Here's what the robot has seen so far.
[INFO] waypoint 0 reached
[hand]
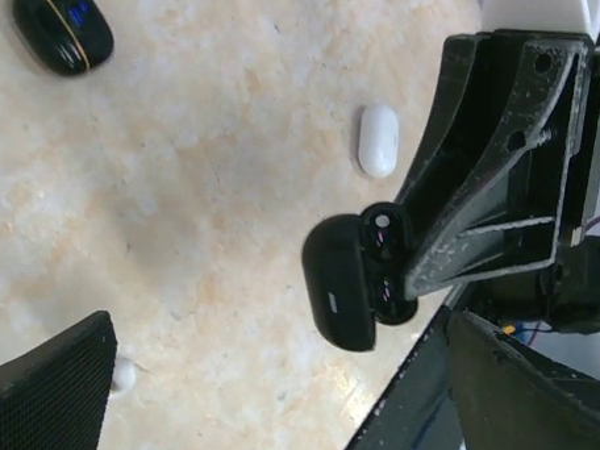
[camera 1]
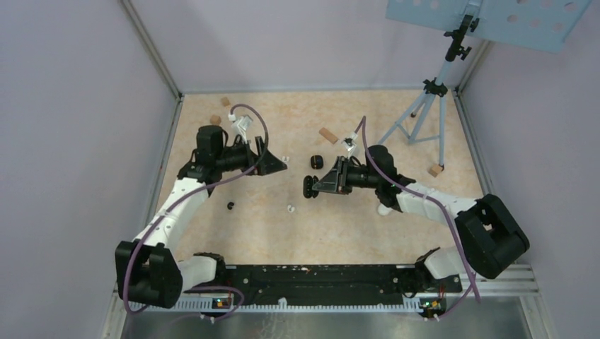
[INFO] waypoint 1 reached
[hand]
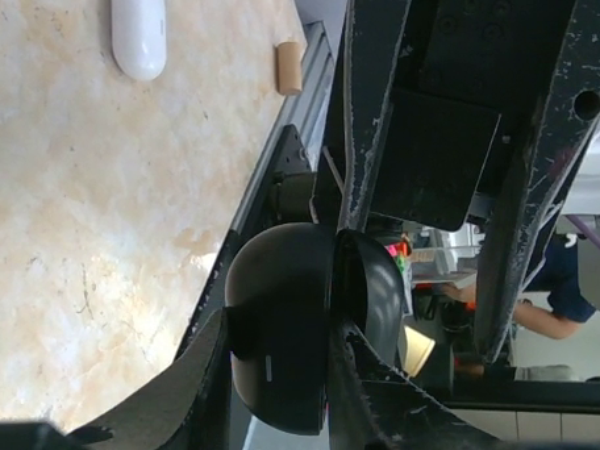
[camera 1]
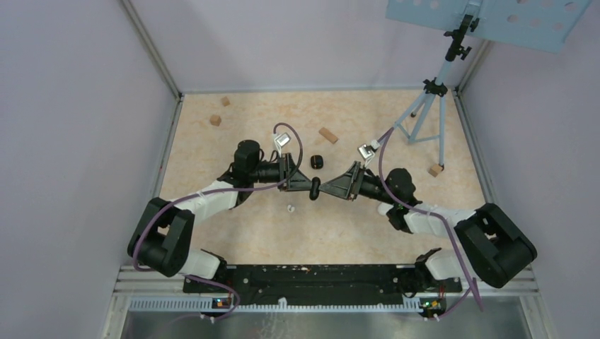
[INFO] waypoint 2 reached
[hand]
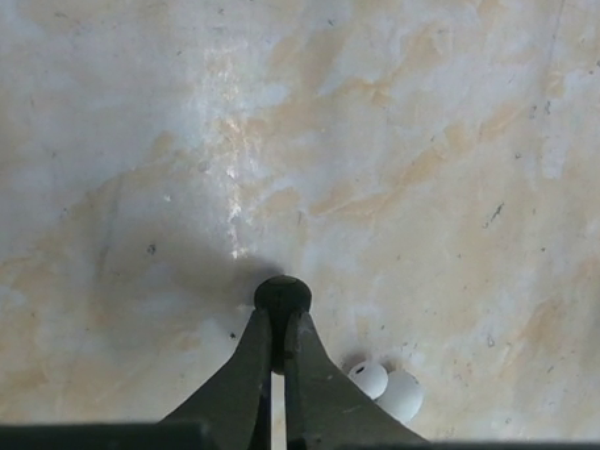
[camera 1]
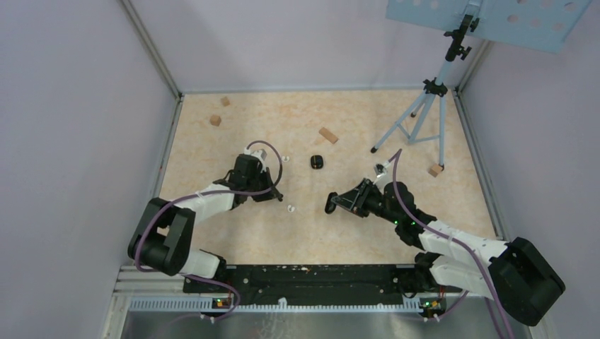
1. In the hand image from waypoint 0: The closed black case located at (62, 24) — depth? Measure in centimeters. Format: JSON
{"answer_cm": 30.0}
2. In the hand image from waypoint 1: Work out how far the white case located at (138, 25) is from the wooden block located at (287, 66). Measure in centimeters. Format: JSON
{"answer_cm": 27.9}
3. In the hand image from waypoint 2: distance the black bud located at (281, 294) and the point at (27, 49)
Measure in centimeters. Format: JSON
{"answer_cm": 8.4}
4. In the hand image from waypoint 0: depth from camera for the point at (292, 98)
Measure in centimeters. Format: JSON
{"answer_cm": 45.6}
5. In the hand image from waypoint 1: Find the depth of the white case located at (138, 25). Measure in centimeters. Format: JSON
{"answer_cm": 34.9}
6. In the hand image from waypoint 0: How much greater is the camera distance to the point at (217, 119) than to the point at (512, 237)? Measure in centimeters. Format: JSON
{"answer_cm": 12.4}
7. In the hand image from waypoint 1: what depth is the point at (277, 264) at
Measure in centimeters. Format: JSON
{"answer_cm": 12.8}
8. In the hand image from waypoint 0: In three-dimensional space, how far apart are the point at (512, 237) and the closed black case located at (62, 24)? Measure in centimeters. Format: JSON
{"answer_cm": 25.4}
